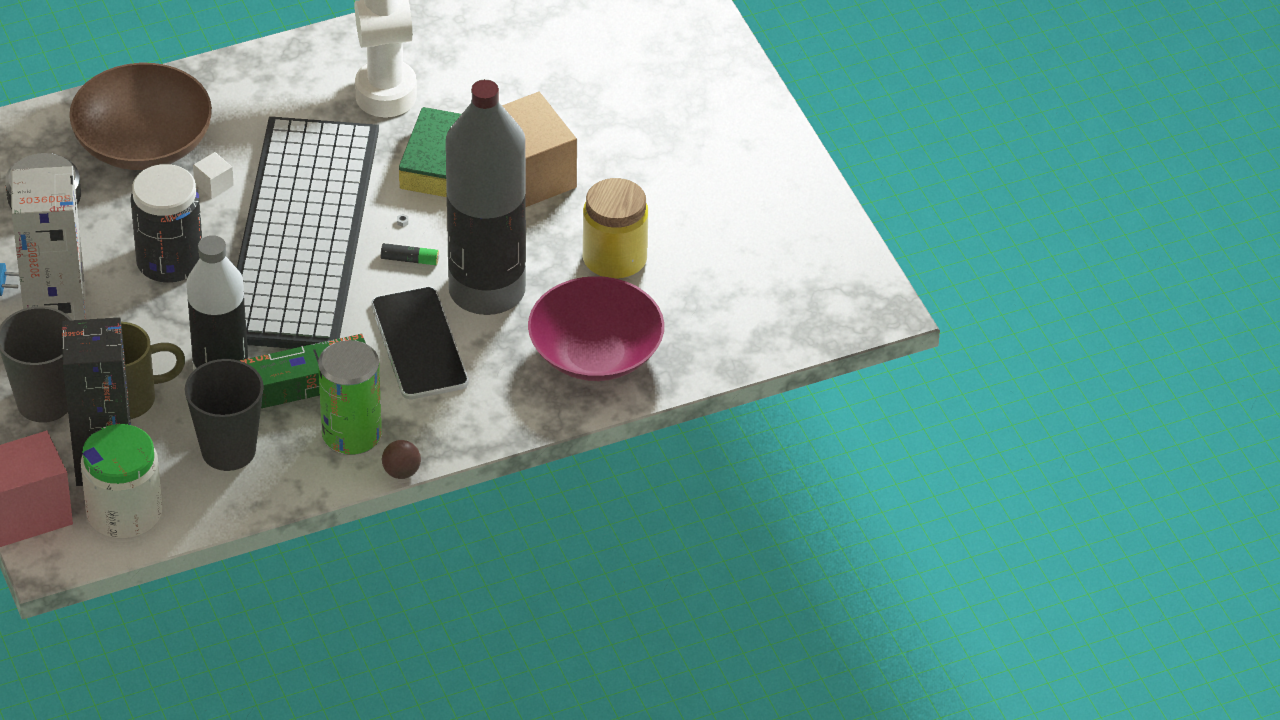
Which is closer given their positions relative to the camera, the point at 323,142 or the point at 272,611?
the point at 323,142

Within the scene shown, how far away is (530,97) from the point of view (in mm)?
5283

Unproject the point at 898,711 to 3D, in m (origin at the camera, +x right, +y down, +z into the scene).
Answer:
(0.333, 0.453, 5.877)

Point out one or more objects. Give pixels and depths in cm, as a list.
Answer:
- bottle (486,205): 502.8 cm
- cube (213,175): 525.5 cm

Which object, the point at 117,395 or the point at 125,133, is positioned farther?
the point at 125,133

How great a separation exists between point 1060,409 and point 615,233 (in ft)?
4.19

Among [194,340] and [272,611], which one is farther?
[272,611]

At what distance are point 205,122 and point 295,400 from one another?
0.43 m

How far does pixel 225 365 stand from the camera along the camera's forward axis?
4966 mm

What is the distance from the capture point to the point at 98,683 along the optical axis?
5886 mm

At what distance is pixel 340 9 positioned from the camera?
22.196ft

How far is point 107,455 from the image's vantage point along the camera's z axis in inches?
191.44

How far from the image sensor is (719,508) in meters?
6.11

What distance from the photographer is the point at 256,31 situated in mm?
6730

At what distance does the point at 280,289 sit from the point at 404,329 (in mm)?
151

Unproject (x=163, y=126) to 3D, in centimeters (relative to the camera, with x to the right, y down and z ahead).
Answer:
(-55.9, -27.4, 534.9)

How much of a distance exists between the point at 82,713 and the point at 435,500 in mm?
576

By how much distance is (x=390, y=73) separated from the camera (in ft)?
17.51
